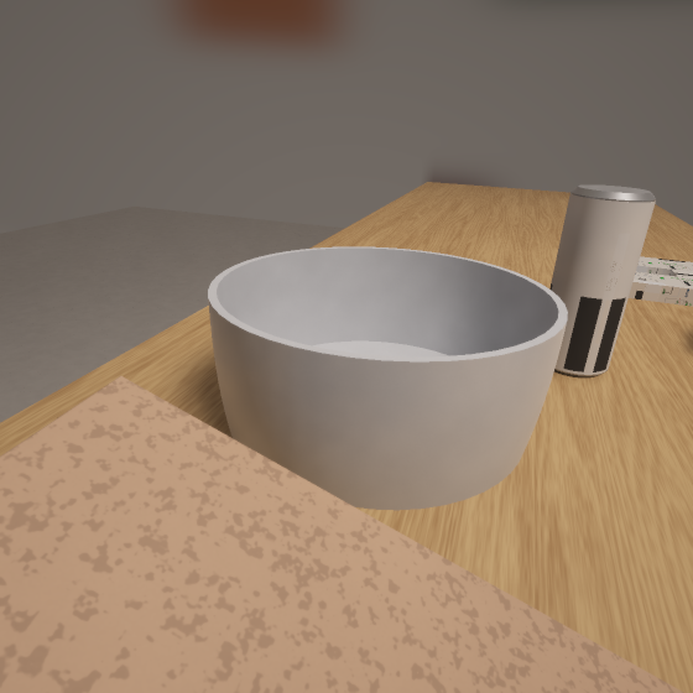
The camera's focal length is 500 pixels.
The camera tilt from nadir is 66 deg.
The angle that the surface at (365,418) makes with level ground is 87 deg.
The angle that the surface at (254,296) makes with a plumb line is 2 deg.
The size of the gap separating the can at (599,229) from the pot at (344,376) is 5.0cm.
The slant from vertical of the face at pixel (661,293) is 0 deg.
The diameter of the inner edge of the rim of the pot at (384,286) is 19.0cm.
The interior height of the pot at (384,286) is 7.4cm.
